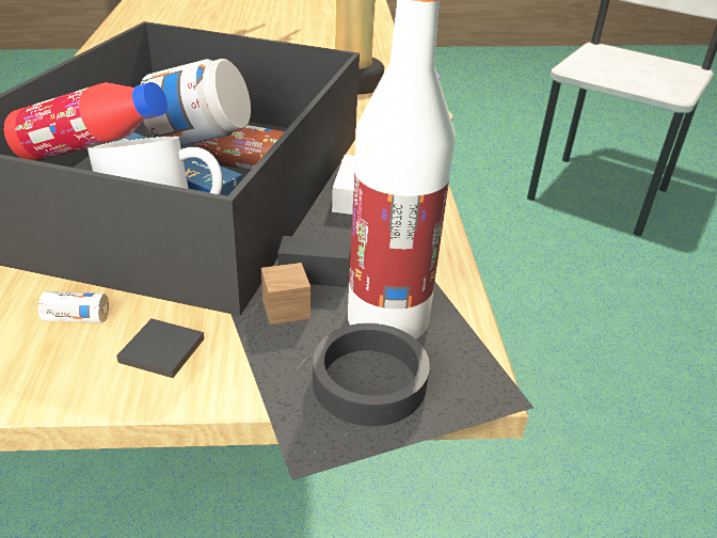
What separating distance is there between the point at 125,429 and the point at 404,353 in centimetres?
22.6

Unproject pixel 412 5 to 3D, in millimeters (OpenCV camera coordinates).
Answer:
(36, -176, 446)

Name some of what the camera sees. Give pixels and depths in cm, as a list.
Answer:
- bottle [82, 120]: 60.8 cm
- tile [160, 348]: 56.2 cm
- block [286, 294]: 59.0 cm

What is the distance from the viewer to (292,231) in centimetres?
72.2

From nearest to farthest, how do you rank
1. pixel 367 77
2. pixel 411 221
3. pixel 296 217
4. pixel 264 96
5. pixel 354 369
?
pixel 411 221
pixel 354 369
pixel 296 217
pixel 264 96
pixel 367 77

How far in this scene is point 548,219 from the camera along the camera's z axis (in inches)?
88.34

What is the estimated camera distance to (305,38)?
1.28 metres

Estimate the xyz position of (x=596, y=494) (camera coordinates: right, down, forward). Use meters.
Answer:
(0.489, 0.463, 1.356)

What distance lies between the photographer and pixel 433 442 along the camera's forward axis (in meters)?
1.45

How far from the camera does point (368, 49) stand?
105.1 cm

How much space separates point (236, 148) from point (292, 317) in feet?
0.92

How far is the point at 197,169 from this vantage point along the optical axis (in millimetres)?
742

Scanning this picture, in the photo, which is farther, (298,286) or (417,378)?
(298,286)

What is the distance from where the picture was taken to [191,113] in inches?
28.27

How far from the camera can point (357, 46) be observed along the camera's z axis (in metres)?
1.04

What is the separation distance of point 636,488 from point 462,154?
1.55 m

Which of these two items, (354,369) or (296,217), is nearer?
(354,369)

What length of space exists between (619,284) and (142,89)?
5.518 ft
